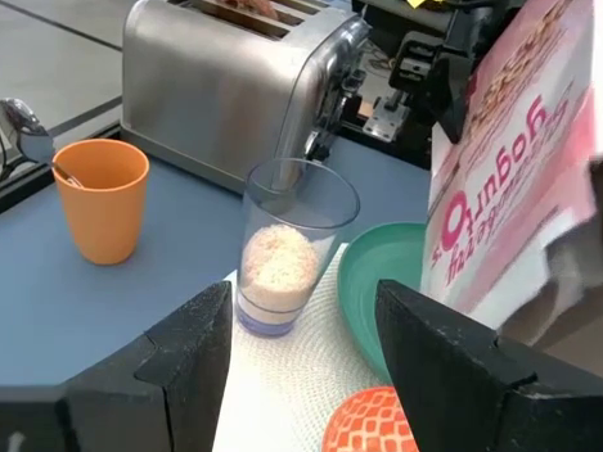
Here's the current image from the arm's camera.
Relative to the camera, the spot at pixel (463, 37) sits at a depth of 0.415 m.
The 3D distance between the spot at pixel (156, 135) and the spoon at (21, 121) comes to 0.217 m.
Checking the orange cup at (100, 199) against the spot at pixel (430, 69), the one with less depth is the orange cup at (100, 199).
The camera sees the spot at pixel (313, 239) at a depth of 0.297 m.
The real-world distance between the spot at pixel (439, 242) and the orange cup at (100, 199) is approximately 0.262 m.
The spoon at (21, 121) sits 0.294 m from the camera.
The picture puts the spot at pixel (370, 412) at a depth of 0.297 m.
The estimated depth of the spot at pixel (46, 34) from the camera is 2.462 m.
